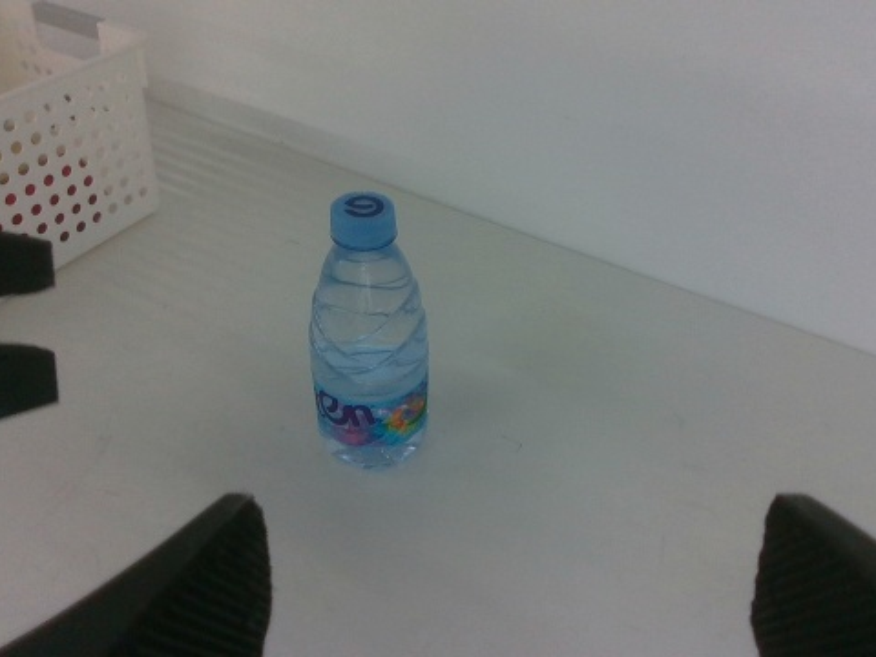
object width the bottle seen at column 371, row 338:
62 mm.
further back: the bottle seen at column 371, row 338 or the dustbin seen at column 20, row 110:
The dustbin.
